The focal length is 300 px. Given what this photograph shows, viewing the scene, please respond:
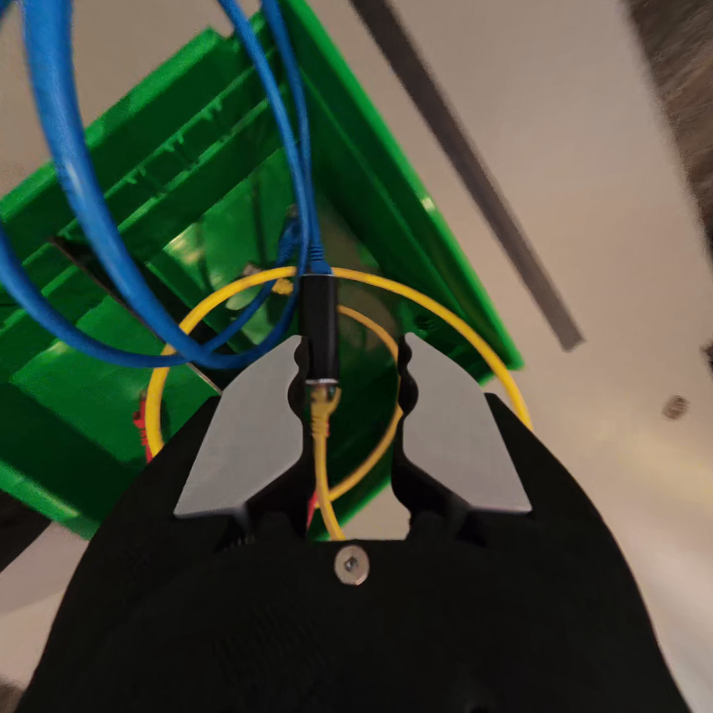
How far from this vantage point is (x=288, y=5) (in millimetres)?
117

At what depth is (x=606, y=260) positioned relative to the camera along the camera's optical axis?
0.950ft

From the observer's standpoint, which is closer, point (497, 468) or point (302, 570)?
point (302, 570)

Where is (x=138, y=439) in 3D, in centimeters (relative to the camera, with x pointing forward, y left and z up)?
(24.0, 17.5, -6.7)

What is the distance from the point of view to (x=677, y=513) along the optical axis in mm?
448

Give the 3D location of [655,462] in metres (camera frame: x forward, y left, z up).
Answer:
(0.411, -0.411, -0.146)

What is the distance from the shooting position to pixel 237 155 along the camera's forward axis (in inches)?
7.22

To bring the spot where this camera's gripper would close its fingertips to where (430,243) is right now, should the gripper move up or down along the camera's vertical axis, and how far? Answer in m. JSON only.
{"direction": "up", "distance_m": 0.054}

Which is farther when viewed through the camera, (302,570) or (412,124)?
(412,124)

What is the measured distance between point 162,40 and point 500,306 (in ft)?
1.021

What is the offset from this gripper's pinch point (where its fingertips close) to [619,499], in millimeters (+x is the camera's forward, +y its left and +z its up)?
(266, -363, -203)

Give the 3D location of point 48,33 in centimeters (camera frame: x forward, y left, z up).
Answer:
(5.2, 5.4, 5.6)

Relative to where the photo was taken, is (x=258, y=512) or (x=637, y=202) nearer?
(x=258, y=512)

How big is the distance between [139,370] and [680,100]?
5.697 ft

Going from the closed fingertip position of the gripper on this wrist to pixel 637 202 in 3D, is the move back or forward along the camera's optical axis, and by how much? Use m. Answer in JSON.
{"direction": "forward", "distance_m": 0.136}

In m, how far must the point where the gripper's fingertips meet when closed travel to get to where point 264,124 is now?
0.145

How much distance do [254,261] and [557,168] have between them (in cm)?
26.8

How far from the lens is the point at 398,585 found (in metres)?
0.048

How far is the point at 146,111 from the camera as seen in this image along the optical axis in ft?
0.387

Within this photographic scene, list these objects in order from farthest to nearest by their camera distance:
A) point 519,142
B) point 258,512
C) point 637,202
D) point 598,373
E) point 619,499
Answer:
point 619,499 > point 598,373 > point 637,202 > point 519,142 > point 258,512

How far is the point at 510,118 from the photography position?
0.240m

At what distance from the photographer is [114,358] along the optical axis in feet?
0.365

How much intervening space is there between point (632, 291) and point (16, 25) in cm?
51.2

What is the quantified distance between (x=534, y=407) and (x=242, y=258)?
1.033 feet

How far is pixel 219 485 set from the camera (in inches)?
2.64

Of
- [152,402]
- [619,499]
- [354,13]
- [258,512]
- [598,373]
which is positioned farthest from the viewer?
[619,499]

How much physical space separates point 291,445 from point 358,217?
0.181 meters
